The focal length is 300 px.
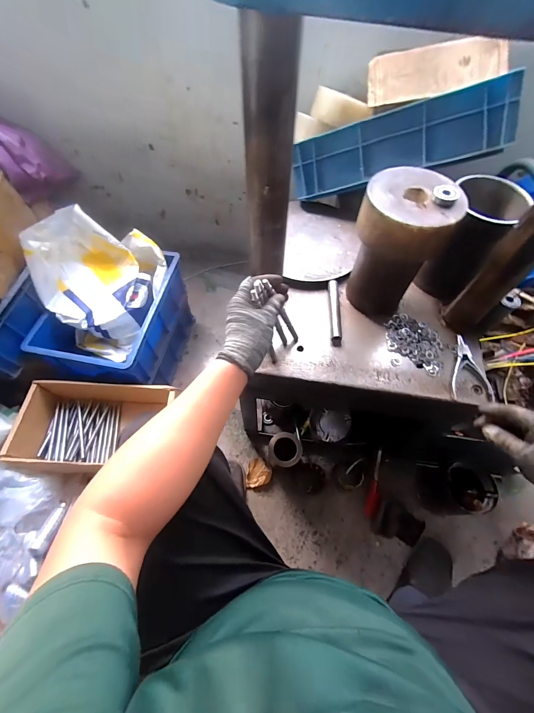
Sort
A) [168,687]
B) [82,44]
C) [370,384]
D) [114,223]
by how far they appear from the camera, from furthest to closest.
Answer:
1. [114,223]
2. [82,44]
3. [370,384]
4. [168,687]

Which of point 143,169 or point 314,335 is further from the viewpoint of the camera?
point 143,169

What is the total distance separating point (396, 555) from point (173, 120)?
55.59 inches

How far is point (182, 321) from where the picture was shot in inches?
41.32

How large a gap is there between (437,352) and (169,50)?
3.403 feet

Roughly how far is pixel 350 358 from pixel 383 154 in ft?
1.466

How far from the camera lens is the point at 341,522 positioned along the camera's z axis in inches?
32.45

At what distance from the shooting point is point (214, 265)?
4.280 ft

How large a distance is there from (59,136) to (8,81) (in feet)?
0.526

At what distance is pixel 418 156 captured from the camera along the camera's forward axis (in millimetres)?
626

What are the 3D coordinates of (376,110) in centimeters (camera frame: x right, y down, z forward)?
(23.3, -52.1, 64.0)

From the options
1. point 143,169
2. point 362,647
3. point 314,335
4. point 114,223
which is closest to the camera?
point 362,647

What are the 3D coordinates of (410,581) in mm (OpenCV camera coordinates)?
(338, 529, 711)

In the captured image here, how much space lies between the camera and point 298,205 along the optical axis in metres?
0.764

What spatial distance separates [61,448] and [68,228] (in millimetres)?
585

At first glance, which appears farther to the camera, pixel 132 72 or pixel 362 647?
pixel 132 72

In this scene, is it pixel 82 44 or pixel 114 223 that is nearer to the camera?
pixel 82 44

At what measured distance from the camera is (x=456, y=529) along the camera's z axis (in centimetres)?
82.4

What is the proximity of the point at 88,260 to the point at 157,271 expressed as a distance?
0.202 m

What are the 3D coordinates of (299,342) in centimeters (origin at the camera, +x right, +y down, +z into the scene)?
(6.4, -2.7, 59.1)

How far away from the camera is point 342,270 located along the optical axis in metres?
0.642

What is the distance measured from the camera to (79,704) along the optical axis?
0.180 m

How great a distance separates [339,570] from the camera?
0.777m
